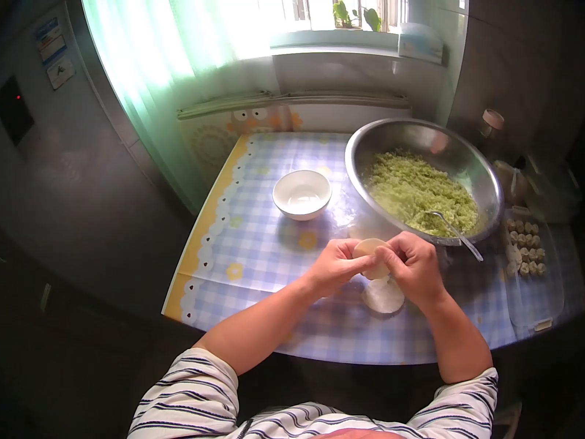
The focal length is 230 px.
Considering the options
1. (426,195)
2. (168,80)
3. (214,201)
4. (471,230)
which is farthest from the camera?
(168,80)

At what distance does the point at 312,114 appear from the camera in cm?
58.9

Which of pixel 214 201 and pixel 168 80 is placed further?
pixel 168 80

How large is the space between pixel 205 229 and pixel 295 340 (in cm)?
30.3

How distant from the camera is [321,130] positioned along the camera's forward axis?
617 millimetres

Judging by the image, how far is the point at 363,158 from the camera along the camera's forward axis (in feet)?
1.53

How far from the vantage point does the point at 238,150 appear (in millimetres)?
623

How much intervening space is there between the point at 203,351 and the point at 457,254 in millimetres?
478

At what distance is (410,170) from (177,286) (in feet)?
1.89

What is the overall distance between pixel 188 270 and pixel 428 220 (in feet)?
1.67

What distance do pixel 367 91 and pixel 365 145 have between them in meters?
0.21

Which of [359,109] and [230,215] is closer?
[230,215]

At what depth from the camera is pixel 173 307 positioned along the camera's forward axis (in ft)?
1.23

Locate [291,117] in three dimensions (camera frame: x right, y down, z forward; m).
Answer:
(-0.005, -0.301, 0.619)

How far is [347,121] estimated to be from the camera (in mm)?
584

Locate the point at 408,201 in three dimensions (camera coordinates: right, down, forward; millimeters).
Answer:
(242, -37, 426)

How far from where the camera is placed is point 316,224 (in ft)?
1.46

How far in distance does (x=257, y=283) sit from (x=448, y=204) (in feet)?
1.40

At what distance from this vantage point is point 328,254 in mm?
320

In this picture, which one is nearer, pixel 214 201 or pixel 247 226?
pixel 247 226

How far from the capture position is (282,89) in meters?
0.60

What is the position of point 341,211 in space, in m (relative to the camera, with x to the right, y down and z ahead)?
(0.092, -0.015, 0.418)

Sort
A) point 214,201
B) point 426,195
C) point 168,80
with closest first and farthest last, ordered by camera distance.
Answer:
point 426,195 < point 214,201 < point 168,80
